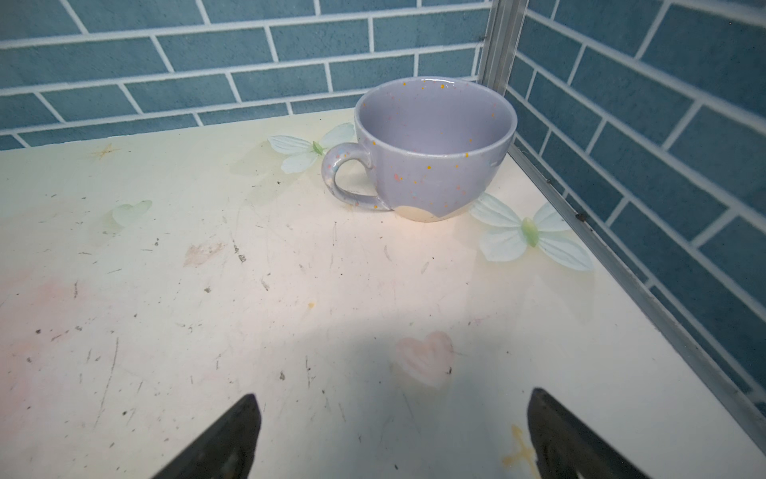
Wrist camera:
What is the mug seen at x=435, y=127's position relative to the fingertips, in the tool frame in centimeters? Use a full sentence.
Move the gripper 4.6 centimetres to the right, 7.0 centimetres up and 21.4 centimetres forward.

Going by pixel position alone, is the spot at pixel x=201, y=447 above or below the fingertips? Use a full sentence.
In the photo, the spot at pixel x=201, y=447 is below the fingertips.

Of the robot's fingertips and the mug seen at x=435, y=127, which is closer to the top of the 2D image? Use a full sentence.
The mug seen at x=435, y=127 is closer to the top edge than the robot's fingertips.

